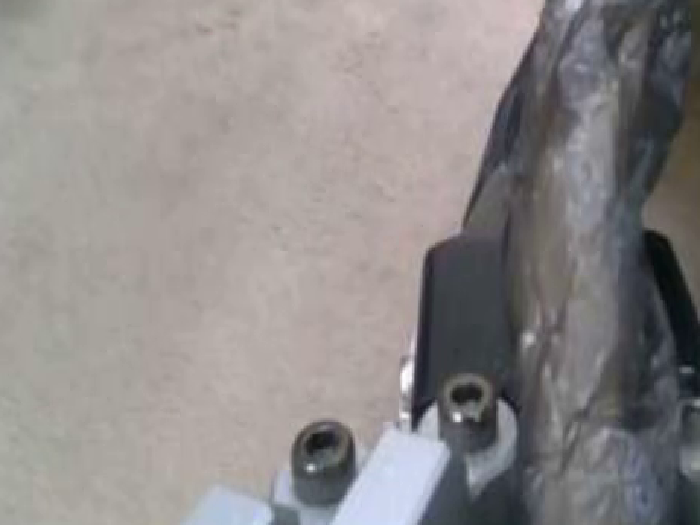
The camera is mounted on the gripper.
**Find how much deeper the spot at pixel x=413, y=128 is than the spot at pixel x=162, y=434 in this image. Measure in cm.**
9.1 centimeters.

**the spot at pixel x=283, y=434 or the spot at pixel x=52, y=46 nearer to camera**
The spot at pixel x=283, y=434.

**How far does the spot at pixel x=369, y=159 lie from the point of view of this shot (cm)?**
49.4 centimeters.

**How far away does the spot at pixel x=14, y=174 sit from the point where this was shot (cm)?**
46.5 centimeters.

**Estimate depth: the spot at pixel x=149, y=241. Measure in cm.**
45.6 centimeters.

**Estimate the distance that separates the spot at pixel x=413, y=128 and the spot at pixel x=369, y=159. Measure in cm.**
3.6 centimeters.

